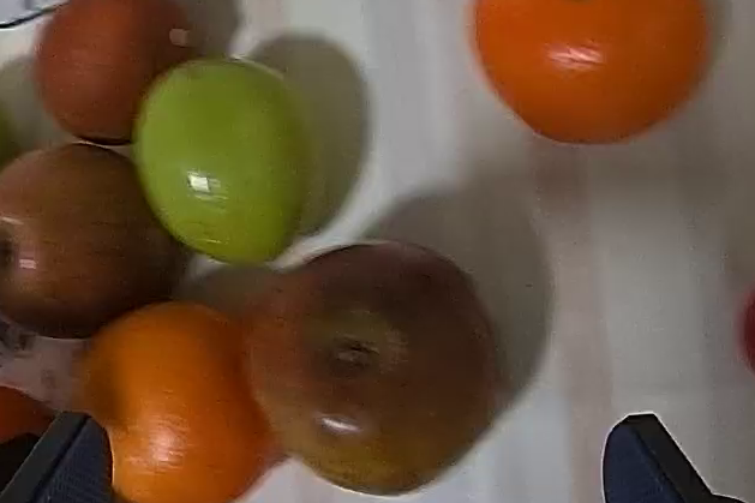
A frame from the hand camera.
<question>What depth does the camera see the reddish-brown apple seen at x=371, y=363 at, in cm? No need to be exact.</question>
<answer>Close to 16 centimeters.</answer>
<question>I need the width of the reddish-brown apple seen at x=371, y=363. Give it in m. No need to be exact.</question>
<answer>I'd say 0.06 meters.</answer>
